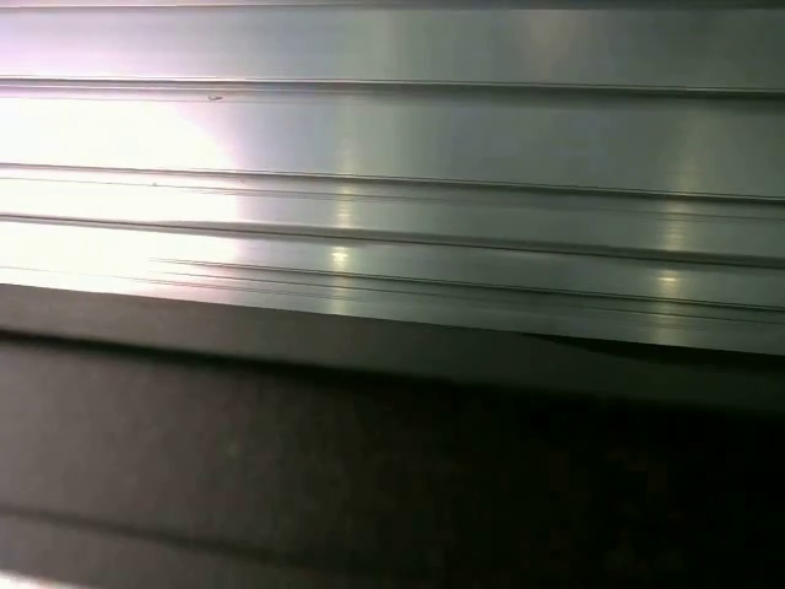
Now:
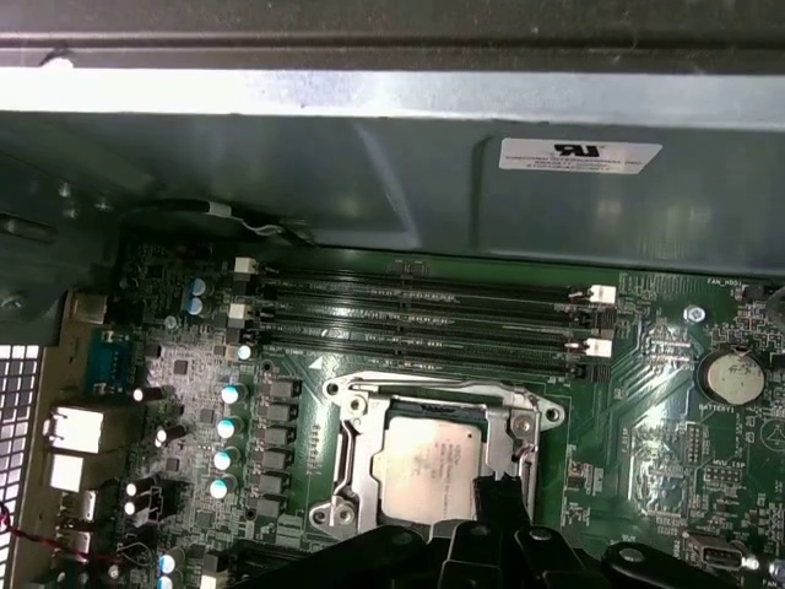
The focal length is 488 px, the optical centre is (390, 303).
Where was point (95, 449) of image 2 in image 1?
out of view
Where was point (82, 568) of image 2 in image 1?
out of view
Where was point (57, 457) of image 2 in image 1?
out of view
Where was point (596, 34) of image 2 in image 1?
moved
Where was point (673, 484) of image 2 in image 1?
out of view
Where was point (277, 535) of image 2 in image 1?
out of view
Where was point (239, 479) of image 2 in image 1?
out of view
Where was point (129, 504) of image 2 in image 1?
out of view
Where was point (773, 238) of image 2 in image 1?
out of view
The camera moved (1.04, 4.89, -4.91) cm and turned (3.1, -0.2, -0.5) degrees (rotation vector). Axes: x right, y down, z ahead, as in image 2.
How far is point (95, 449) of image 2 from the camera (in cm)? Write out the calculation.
In image 1: out of view, so can't triangulate
Depth by eye ≈ 20.1 cm
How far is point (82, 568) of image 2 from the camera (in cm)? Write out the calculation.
In image 1: out of view, so can't triangulate
Depth by eye ≈ 21.7 cm
